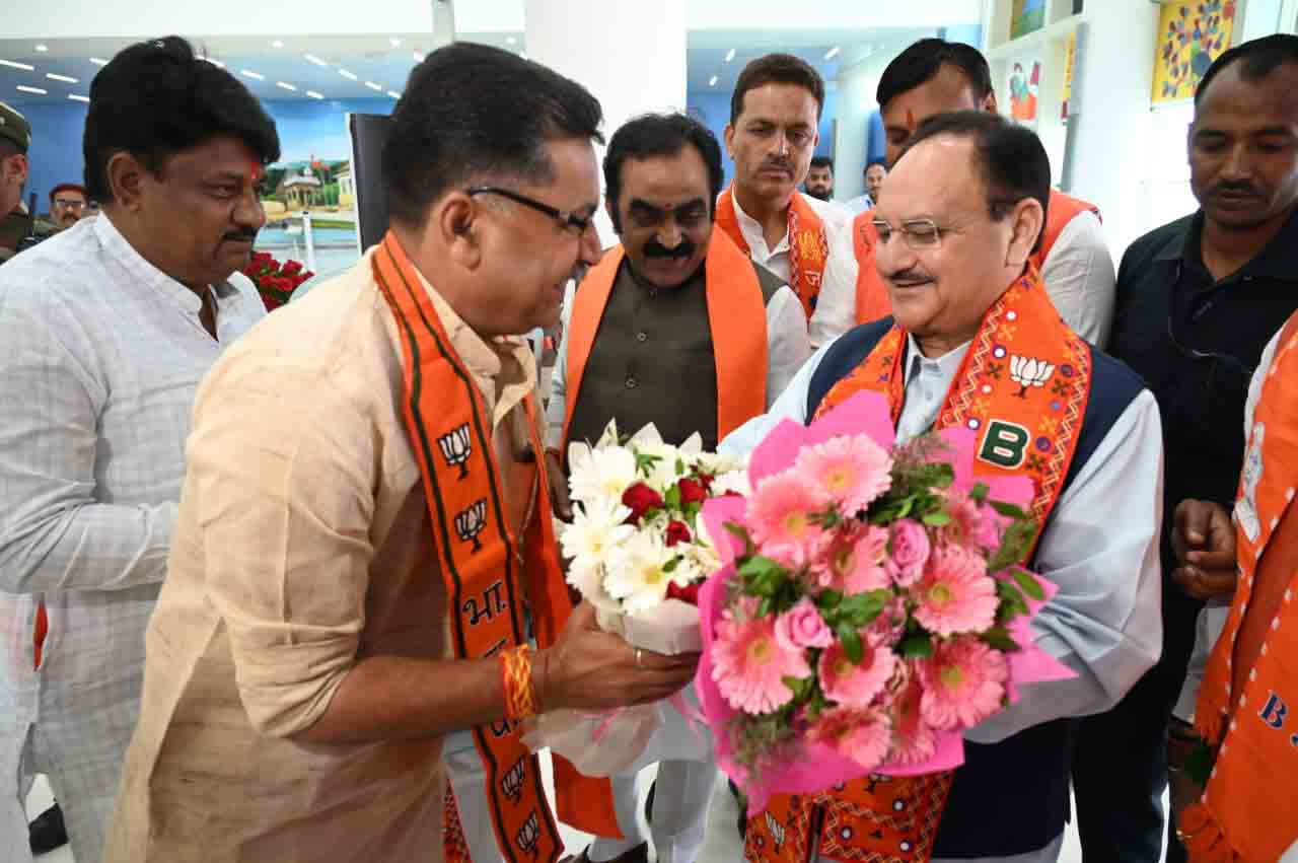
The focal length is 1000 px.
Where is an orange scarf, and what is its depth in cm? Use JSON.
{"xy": [1011, 441], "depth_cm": 98.8}
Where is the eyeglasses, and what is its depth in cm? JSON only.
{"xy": [538, 207], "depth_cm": 88.5}
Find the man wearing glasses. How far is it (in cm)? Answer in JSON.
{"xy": [1018, 434], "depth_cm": 98.6}
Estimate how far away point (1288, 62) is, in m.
1.269
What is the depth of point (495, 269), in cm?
89.4
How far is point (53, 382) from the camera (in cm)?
105.6
